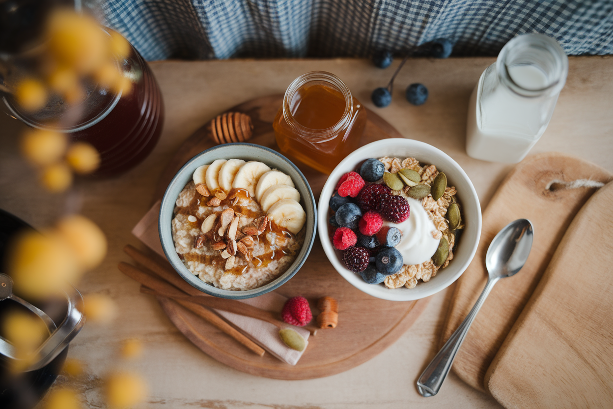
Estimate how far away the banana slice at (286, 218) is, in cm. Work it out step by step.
Edges: (274, 203), (303, 226)
Physical size ~ 3.2 cm
Size in the image = sqrt((303 - 274)**2 + (226 - 203)**2) = 37 px
Focal length ~ 490 px
Depth = focal length * physical size / size in the image = 490 * 3.2 / 37 = 42.4 cm
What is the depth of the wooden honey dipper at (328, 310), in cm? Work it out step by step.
Edges: (327, 296), (327, 328)
Physical size ~ 2.9 cm
Size in the image = 328 - 296 = 32 px
Depth = focal length * physical size / size in the image = 490 * 2.9 / 32 = 44.4 cm
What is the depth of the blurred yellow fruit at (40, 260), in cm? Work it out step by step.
Edges: (7, 269), (81, 269)
Physical size ~ 6.5 cm
Size in the image = 81 - 7 = 74 px
Depth = focal length * physical size / size in the image = 490 * 6.5 / 74 = 43.0 cm
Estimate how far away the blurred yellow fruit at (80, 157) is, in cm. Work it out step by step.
Edges: (66, 157), (100, 157)
Physical size ~ 3.0 cm
Size in the image = 100 - 66 = 34 px
Depth = focal length * physical size / size in the image = 490 * 3.0 / 34 = 43.2 cm
